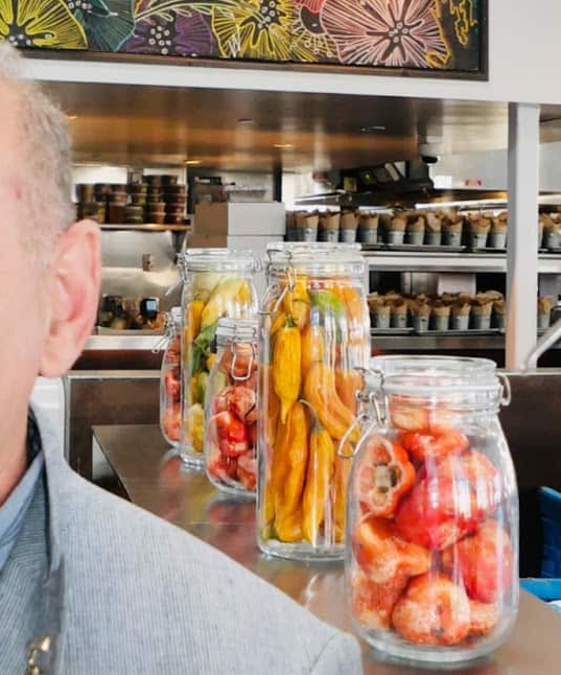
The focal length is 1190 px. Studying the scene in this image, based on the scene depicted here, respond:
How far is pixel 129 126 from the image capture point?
641cm

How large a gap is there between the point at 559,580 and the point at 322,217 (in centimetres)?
495

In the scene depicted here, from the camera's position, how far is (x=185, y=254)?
231 centimetres

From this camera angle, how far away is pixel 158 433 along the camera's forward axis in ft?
8.77

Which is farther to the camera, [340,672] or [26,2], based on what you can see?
[26,2]

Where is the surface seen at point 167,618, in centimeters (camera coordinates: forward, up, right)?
(88, -21, -8)

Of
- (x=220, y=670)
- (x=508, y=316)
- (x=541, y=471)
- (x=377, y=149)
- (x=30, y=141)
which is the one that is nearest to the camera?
(x=220, y=670)

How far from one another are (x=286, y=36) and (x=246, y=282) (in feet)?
11.3

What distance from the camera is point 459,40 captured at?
5.59 m

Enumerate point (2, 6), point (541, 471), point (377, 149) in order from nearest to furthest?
point (541, 471) → point (2, 6) → point (377, 149)

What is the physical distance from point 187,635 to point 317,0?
4.83m

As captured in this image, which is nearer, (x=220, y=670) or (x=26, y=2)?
(x=220, y=670)

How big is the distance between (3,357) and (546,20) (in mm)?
5197

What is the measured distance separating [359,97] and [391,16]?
1.21ft

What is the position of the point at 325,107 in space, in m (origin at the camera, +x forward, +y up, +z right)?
(5.77, 1.07, 0.20)

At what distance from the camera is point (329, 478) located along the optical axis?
56.9 inches

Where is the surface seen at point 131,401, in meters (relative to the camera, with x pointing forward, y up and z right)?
(3.42, -0.19, -0.43)

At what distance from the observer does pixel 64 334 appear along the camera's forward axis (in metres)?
1.11

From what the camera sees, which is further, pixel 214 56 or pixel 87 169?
pixel 87 169

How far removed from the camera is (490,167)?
8739 mm

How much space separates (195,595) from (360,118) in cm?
541

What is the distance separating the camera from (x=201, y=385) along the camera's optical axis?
214 centimetres

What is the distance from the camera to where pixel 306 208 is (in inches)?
291
